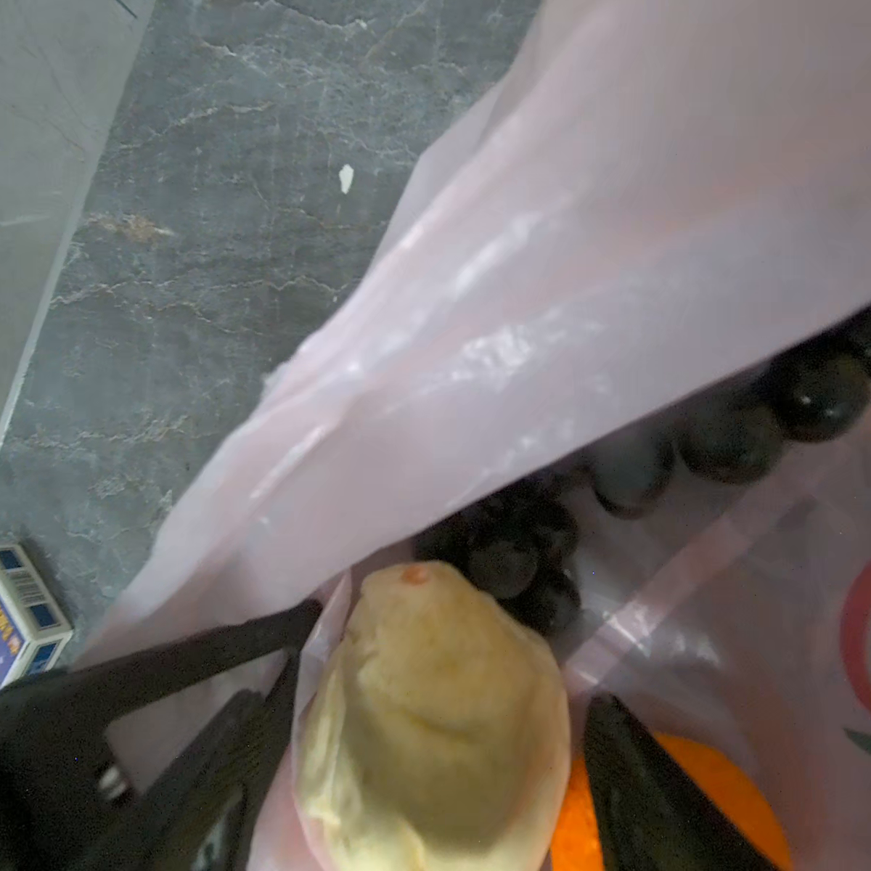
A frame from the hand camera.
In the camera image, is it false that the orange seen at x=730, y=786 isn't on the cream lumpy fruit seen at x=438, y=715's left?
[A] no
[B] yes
[A]
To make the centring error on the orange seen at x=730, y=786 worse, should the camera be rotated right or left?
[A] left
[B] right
[A]
